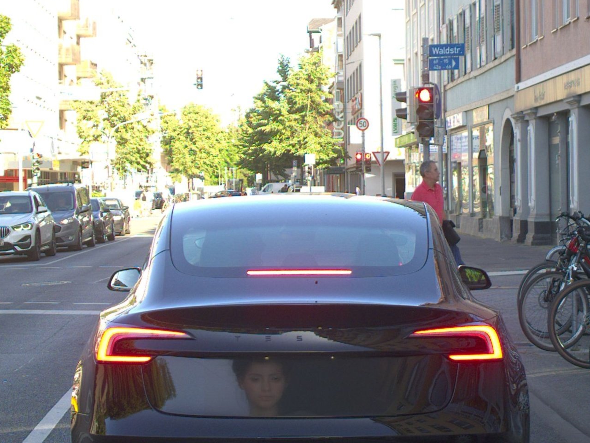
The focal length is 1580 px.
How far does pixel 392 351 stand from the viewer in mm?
5744

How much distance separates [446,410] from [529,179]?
112 ft

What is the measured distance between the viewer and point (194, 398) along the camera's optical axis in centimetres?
579

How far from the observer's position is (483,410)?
572 cm

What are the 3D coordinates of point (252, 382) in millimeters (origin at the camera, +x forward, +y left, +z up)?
(5766, 157, -583)

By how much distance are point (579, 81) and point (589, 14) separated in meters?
1.42

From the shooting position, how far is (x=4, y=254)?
34700 mm

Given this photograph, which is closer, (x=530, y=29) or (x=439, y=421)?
(x=439, y=421)

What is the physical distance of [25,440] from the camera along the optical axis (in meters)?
9.50

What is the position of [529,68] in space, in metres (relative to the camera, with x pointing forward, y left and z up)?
(39.85, -5.93, 3.83)

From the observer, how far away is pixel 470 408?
19.1 feet

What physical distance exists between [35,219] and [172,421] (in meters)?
29.4

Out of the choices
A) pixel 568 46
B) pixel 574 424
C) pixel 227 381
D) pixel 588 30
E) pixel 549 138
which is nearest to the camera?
pixel 227 381

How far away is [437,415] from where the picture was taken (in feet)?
18.8

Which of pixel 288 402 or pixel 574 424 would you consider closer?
pixel 288 402

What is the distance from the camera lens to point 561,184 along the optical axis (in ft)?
122

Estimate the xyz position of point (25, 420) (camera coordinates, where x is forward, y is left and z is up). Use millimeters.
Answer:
(10281, 1752, -1283)

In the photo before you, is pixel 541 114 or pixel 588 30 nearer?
pixel 588 30

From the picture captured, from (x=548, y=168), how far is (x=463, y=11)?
56.1 feet

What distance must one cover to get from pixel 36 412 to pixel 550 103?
27.4m

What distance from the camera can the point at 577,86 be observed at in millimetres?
33207

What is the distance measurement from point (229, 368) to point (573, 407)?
535 cm

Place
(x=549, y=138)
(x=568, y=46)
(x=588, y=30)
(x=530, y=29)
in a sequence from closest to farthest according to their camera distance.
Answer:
(x=588, y=30) → (x=568, y=46) → (x=549, y=138) → (x=530, y=29)
